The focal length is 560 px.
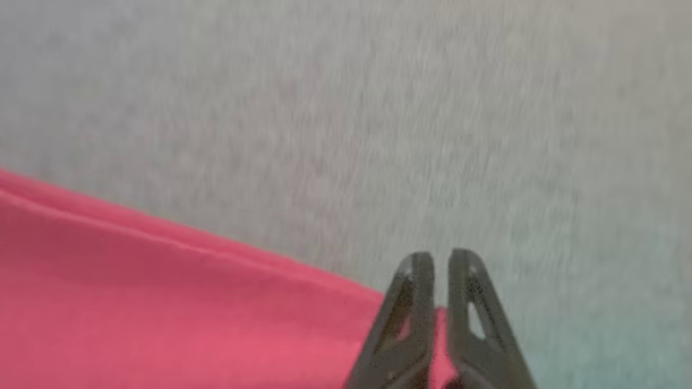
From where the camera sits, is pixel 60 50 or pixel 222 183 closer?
pixel 222 183

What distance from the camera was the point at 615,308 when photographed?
0.408ft

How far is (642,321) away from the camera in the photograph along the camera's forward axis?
12.2 cm

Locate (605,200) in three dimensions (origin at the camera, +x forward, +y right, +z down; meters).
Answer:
(0.141, 0.069, 0.001)

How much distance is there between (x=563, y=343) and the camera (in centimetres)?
12.1

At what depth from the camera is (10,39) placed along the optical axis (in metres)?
0.187

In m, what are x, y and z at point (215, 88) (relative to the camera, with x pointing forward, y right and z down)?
(0.172, -0.037, -0.031)

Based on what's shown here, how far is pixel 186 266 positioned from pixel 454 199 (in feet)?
0.221

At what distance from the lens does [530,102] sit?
163mm

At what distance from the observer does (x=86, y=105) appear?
16.9 cm

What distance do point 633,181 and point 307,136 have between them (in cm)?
9.1

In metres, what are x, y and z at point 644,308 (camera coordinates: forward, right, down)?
(0.124, 0.072, 0.027)

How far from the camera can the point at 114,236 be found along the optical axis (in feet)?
0.463

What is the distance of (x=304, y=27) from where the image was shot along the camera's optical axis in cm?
18.7

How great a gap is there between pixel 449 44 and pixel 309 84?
4.7 cm

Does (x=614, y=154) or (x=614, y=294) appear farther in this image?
(x=614, y=154)

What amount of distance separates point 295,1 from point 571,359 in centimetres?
14.4

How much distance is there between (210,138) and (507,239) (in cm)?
8.5

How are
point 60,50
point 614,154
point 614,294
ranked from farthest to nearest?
point 60,50 > point 614,154 > point 614,294

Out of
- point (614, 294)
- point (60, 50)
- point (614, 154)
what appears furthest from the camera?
point (60, 50)

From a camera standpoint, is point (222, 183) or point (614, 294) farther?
point (222, 183)

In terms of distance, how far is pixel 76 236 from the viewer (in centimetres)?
14.2

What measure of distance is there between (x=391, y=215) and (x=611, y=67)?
0.092 meters
